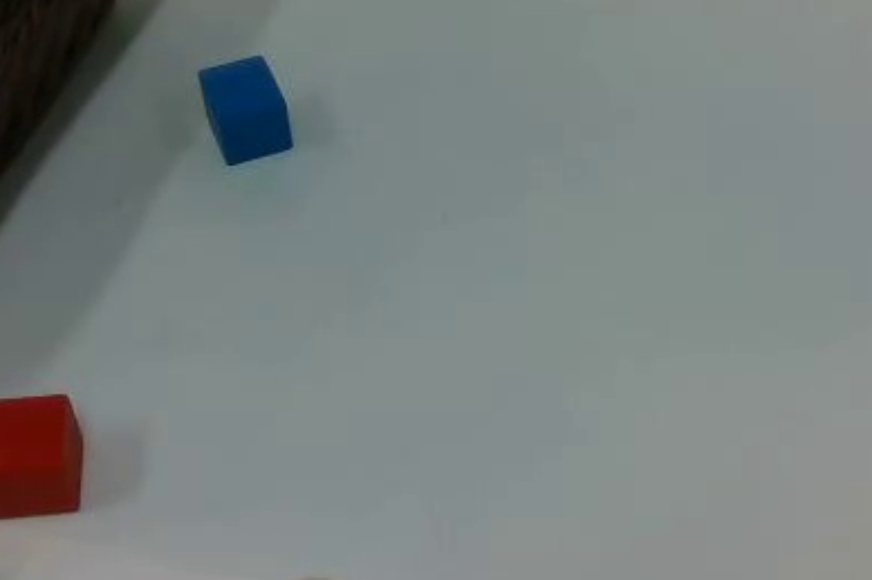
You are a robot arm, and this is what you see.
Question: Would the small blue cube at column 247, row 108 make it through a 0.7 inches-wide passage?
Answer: No

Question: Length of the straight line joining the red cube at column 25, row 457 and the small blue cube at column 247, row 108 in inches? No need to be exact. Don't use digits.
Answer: Seven inches

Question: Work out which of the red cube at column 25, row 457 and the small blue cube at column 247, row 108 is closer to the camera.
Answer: The red cube

